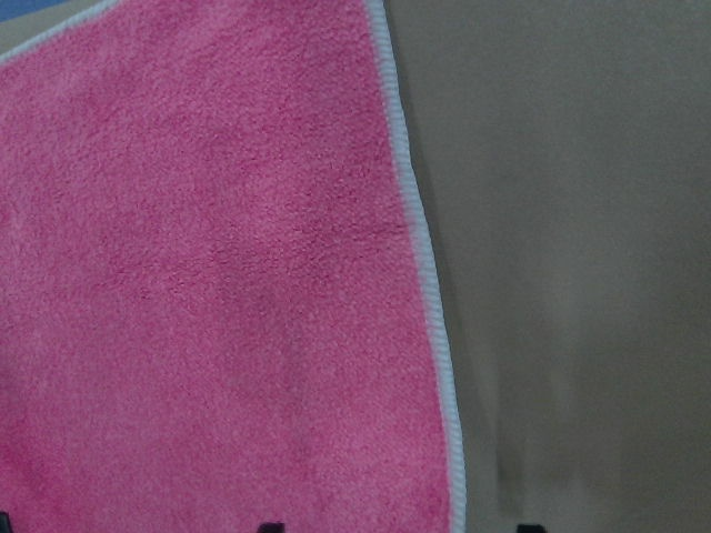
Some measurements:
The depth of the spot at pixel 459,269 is 17.2 centimetres.
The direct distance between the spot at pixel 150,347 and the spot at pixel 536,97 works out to 18.0 centimetres.
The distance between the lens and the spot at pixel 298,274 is 19.1 centimetres.
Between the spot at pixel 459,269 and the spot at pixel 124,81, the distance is 16.2 centimetres.
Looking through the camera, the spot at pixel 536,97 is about 16.0 centimetres away.
